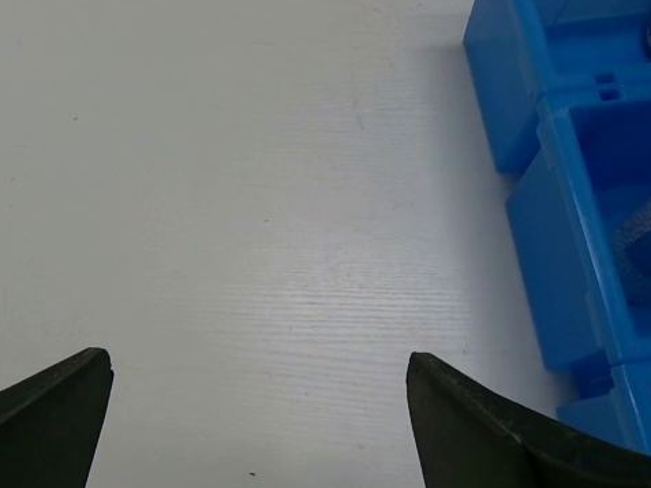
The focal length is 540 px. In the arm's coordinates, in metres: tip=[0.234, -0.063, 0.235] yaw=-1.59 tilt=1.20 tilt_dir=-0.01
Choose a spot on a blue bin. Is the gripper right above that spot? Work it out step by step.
Blue bin: at (565, 44)
Where the gripper would land: (279, 432)
Gap right in the image ≈ 0.231 m
Gap up in the image ≈ 0.304 m
Image right, in the arm's axes = (cos(yaw), sin(yaw)) = (cos(-1.59), sin(-1.59)) = (-0.019, -1.000)
Image up, in the arm's axes = (-sin(yaw), cos(yaw)) = (1.000, -0.019)
Move = gap right × image right + gap up × image up = 0.231 × (-0.019, -1.000) + 0.304 × (1.000, -0.019) = (0.300, -0.237) m
Goal = tip + move = (0.234, -0.063) + (0.300, -0.237) = (0.534, -0.300) m
Distance to move = √(0.300² + (-0.237)²) = 0.382 m
Lined up (within 0.02 m)? 0.382 ≥ 0.02, so no
